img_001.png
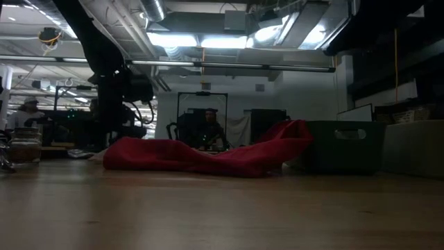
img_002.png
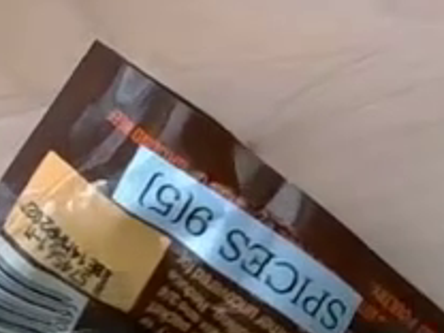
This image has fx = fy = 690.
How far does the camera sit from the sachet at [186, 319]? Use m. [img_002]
~0.102 m

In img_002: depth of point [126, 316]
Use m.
~0.104 m

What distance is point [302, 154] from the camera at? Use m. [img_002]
~0.121 m

